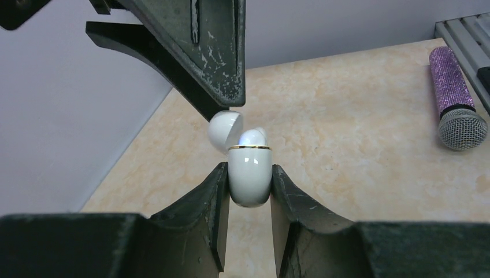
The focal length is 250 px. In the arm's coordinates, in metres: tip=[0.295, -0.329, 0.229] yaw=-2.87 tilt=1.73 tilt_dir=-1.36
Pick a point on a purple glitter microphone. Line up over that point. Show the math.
Purple glitter microphone: pixel (463, 127)
Going straight down, the gripper lands at: (249, 171)
Gap right in the image ~ 0.232 m
Gap up in the image ~ 0.151 m
Image right, in the arm's axes = (cos(yaw), sin(yaw)) = (cos(-2.87), sin(-2.87)) = (-0.963, -0.268)
Image up, in the arm's axes = (-sin(yaw), cos(yaw)) = (0.268, -0.963)
Move = gap right * image right + gap up * image up = 0.232 * (-0.963, -0.268) + 0.151 * (0.268, -0.963) = (-0.183, -0.208) m
New position = tip + move = (0.295, -0.329) + (-0.183, -0.208) = (0.112, -0.537) m
Length of the move = sqrt((-0.183)**2 + (-0.208)**2) = 0.277 m
Already lined up (within 0.02 m)? 0.277 >= 0.02, so no
